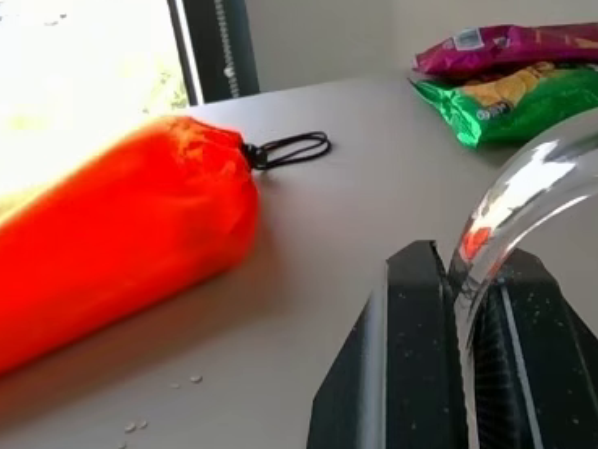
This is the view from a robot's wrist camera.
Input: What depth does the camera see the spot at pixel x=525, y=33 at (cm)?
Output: 45.8 centimeters.
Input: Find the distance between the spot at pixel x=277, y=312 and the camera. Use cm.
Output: 28.9 centimeters.
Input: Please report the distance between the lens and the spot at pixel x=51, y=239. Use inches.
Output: 11.0 inches.
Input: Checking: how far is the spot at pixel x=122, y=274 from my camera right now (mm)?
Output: 282 millimeters.
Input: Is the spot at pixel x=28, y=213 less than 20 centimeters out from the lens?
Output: No.
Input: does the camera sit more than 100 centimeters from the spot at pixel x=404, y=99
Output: No.
